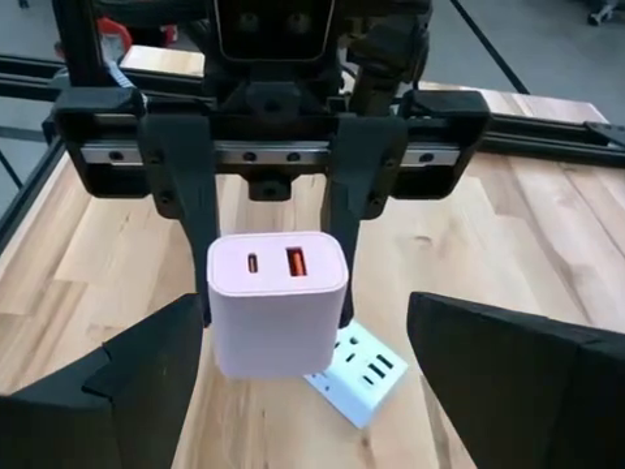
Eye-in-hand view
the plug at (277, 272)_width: 0.039 metres
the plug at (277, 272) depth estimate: 0.124 metres
